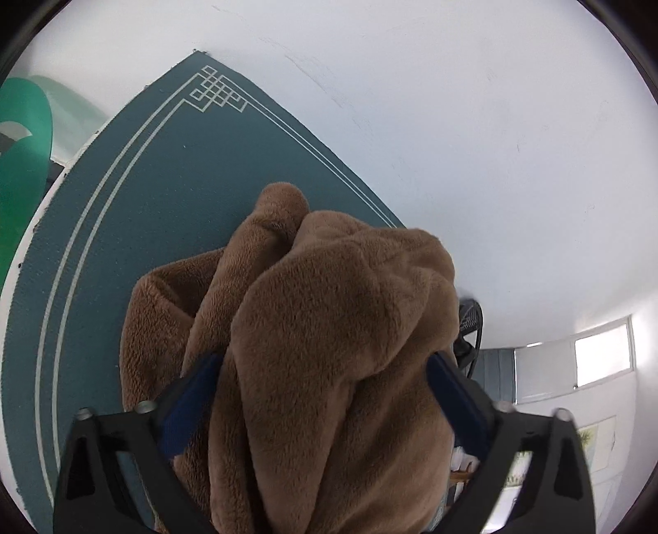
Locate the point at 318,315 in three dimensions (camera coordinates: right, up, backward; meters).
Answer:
(-0.002, -0.013, -0.095)

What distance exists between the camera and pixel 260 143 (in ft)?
0.743

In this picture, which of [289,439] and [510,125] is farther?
[510,125]

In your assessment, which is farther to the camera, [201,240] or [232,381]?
[201,240]

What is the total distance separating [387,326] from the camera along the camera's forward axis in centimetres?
9.4

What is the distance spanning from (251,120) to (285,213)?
0.152 metres

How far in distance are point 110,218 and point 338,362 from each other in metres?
0.152

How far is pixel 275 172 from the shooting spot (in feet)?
0.776

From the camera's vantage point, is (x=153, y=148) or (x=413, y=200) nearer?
(x=153, y=148)

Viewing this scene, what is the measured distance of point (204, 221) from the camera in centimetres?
16.6

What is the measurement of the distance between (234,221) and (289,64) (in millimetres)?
229

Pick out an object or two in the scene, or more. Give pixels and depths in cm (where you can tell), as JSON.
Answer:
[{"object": "brown fleece garment", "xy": [329, 349], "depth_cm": 9.2}, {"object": "green disc", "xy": [23, 173]}, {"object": "table", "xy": [31, 247]}, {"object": "teal mat", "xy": [136, 230], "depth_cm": 12.3}]

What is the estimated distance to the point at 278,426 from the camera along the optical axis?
0.083 m

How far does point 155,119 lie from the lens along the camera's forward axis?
0.446ft

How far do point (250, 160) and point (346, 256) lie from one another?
16.9 cm

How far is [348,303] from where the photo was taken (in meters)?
0.097

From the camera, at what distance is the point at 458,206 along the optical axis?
1.555ft

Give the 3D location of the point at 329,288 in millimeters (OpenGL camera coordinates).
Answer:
(2, -3, -98)
